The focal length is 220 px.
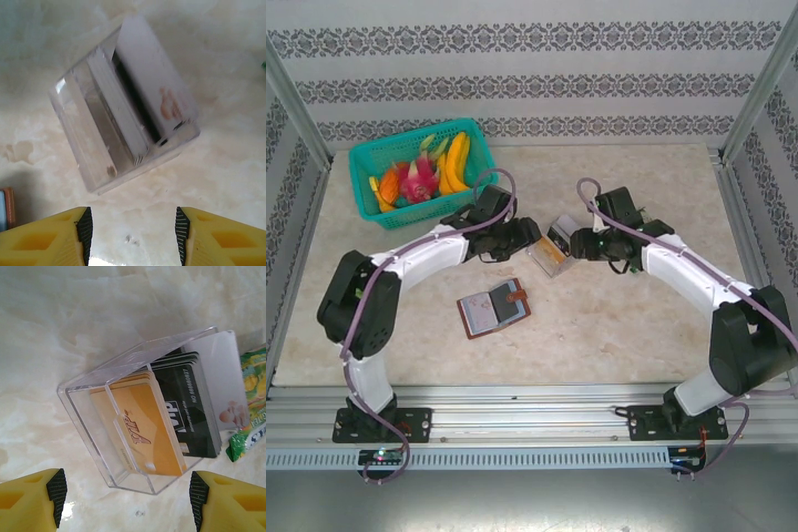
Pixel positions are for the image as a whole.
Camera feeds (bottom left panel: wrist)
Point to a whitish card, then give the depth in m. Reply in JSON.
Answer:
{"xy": [224, 382], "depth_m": 0.179}

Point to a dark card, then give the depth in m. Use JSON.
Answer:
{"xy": [191, 413], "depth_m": 0.168}

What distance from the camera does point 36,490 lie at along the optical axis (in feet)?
0.227

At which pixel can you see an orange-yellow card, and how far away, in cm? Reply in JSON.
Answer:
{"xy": [144, 432], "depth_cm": 16.6}

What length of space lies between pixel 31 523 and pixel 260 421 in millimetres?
336

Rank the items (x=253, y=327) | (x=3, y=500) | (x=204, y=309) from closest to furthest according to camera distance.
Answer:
(x=3, y=500)
(x=204, y=309)
(x=253, y=327)

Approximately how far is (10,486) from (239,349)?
0.327 meters

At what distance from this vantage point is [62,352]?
164 mm

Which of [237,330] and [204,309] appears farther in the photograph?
[237,330]

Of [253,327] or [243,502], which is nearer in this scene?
[243,502]

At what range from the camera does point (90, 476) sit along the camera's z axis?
0.189m

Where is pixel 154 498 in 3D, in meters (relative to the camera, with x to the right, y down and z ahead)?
(0.024, 0.110, 0.241)

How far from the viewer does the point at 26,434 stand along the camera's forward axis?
0.505 feet

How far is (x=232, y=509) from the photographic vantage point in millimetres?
61

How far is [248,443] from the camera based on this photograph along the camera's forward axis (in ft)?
1.043

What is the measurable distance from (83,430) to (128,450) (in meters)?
0.041

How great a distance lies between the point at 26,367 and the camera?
149 millimetres

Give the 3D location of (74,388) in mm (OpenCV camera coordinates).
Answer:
(-44, -8, 163)

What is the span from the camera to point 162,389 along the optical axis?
0.556ft

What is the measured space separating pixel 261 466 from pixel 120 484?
0.320 m
